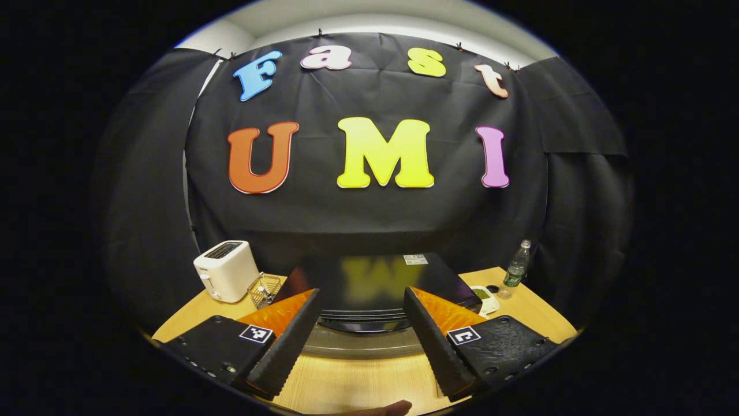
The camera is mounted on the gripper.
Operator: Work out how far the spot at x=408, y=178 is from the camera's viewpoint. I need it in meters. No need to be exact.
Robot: 0.58
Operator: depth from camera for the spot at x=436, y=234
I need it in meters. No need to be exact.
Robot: 0.61
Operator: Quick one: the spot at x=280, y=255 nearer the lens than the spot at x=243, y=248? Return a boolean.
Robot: false
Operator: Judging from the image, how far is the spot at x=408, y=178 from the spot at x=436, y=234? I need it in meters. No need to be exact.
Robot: 0.24
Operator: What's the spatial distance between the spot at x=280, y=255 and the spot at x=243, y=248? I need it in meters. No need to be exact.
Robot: 0.15
